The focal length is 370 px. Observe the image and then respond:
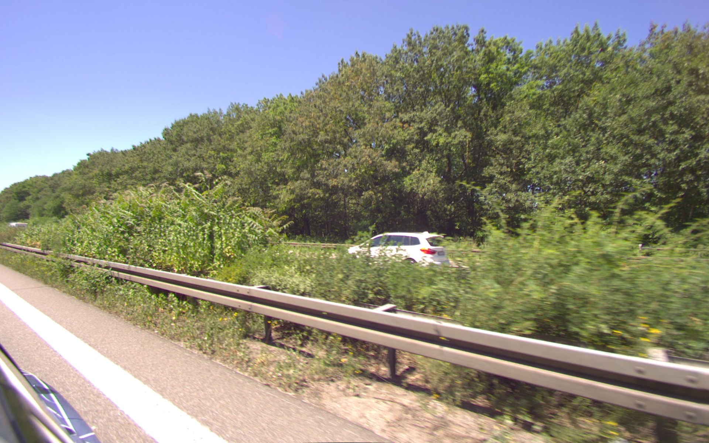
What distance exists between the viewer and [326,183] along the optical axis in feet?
102

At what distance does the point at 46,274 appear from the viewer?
9.84 meters

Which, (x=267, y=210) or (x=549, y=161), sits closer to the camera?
(x=267, y=210)

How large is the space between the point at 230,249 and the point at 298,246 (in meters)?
1.40

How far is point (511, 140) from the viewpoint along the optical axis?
29.7 meters

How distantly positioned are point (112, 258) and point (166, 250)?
1.79 m

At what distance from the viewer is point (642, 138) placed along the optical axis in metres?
19.4

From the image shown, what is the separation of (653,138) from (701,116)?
82.0 inches

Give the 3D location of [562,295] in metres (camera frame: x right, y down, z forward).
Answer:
(1.44, 0.49, 2.48)

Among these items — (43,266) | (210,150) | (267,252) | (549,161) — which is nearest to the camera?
(267,252)

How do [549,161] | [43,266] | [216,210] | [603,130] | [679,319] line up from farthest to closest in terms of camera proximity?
[549,161] → [603,130] → [43,266] → [216,210] → [679,319]

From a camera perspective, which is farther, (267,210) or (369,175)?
(369,175)

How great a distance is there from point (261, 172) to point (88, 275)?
3272cm

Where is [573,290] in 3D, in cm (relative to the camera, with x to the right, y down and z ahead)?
(152, 46, 250)

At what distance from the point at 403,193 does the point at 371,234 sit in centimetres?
2704

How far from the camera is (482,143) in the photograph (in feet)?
114

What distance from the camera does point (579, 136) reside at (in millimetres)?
24620

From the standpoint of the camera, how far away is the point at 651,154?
1939 centimetres

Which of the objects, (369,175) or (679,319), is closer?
(679,319)

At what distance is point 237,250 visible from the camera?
637 cm

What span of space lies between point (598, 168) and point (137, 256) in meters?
23.7

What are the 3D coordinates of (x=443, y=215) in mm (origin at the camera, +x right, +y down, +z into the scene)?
(8378, -418, 32781)

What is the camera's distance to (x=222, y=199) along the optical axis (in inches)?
312
